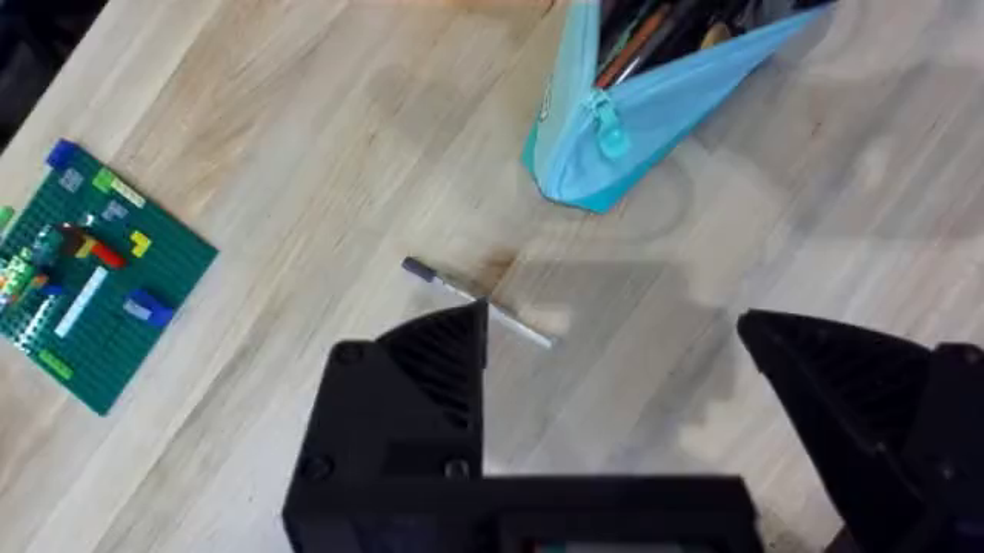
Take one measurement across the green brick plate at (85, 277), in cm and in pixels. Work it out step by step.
True size: about 15.9 cm
Opposite edges: (27, 357), (140, 194)
Size in pixels = sqrt((140 - 27)^2 + (357 - 194)^2) = 198 px
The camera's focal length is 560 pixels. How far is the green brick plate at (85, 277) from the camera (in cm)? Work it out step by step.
Distance from the camera = focal length * true size / size in pixels = 560 * 15.9 / 198 = 45.0 cm
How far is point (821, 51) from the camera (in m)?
0.41
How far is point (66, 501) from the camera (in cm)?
44.1
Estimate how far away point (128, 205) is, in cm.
45.0
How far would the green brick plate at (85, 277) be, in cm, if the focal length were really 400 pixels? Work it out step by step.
Distance from the camera = focal length * true size / size in pixels = 400 * 15.9 / 198 = 32.1 cm
